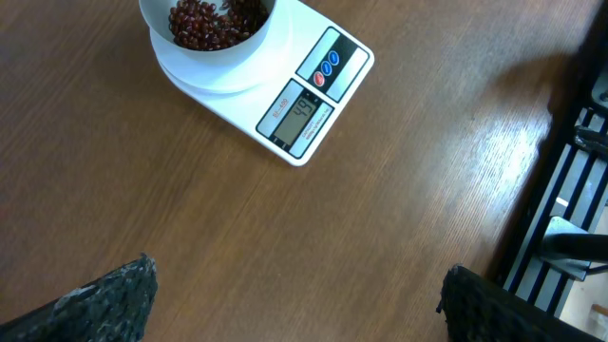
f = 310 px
<question>Depth reading at point column 203, row 175? Answer in centimetres.</question>
<answer>Approximately 32 cm.</answer>
<question>Point column 291, row 160 and point column 388, row 15: which one is nearer to the camera?</question>
<answer>Point column 291, row 160 is nearer the lens.</answer>
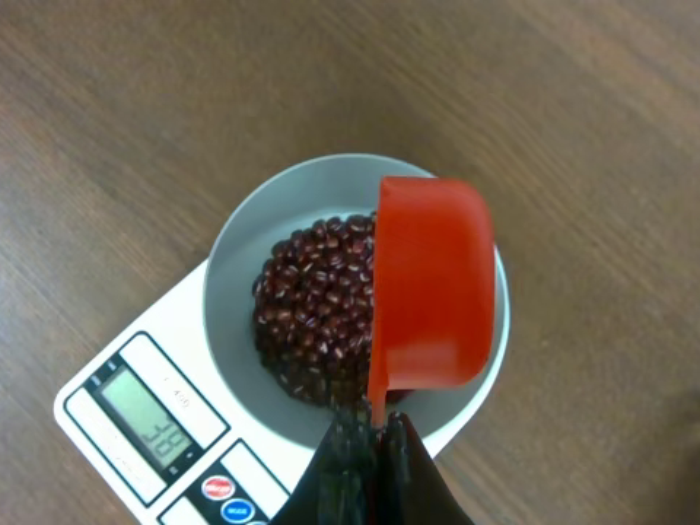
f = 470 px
<question>Depth reading at point column 196, row 314? Answer in centimetres.</question>
<answer>Approximately 24 cm.</answer>
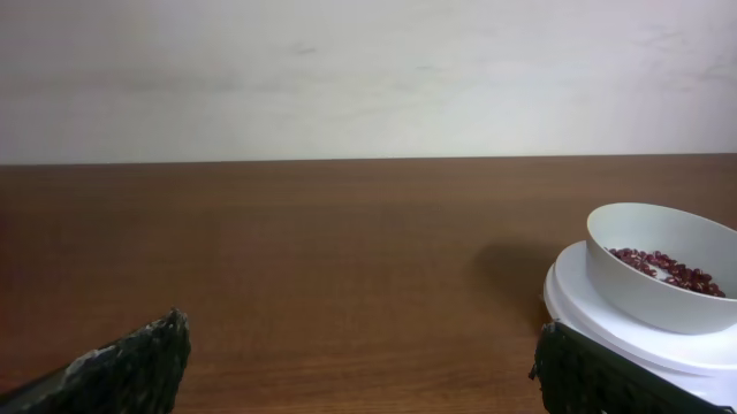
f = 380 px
<question>Depth reading at point column 115, row 239? Answer in centimetres.</question>
<answer>Approximately 42 cm.</answer>
